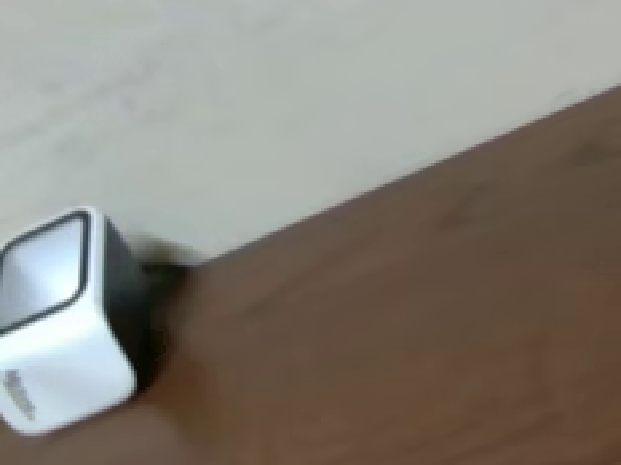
(1) Distance of the surface at <608, 204> from the lens?
Solution: 45.4 cm
(2) Depth-wise, which is further back, the surface at <598, 159> or the surface at <542, 447>?
Solution: The surface at <598, 159>
(3) What's the depth to the surface at <608, 330>?
Solution: 37.0 cm
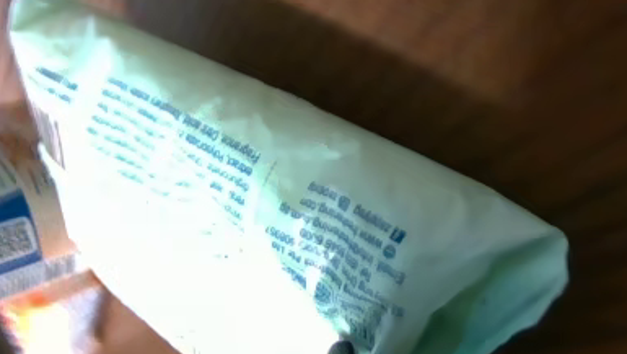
(4) Distance of the surface at <471, 113> from the lens?
Solution: 7.6 cm
(5) Depth-wise, which is further back, the surface at <513, 172> or the surface at <83, 147>?
Solution: The surface at <83, 147>
(6) What's the depth to the surface at <409, 98>?
Solution: 8.4 cm
